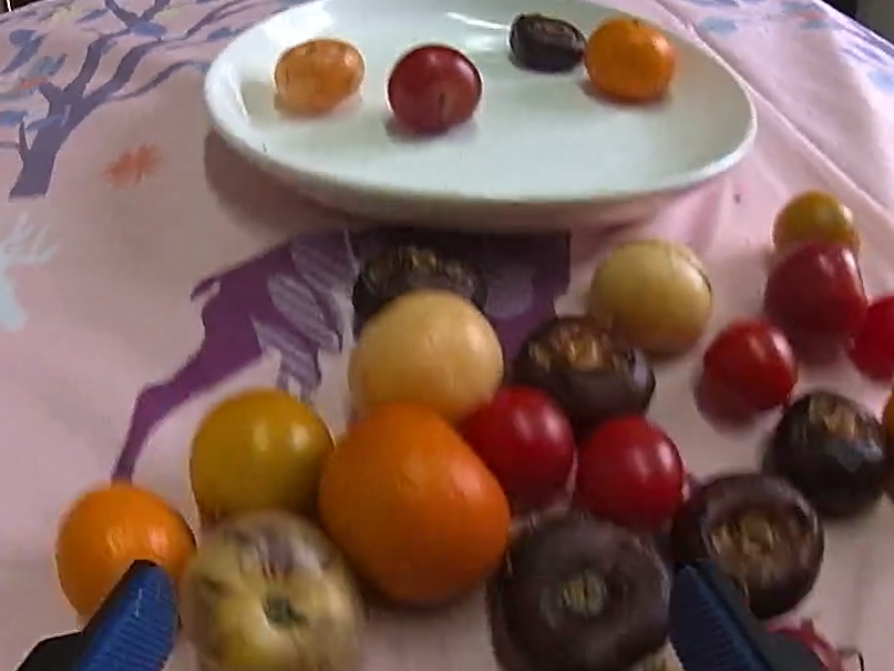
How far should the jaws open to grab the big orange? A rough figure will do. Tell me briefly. Maybe 4 centimeters.
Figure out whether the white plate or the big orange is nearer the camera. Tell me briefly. The nearer one is the big orange.
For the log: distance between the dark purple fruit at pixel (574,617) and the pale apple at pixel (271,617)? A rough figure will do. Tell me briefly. It's about 6 centimeters.
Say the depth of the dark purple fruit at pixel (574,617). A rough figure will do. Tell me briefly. Maybe 14 centimeters.
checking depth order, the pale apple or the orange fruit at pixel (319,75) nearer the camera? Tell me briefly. It's the pale apple.
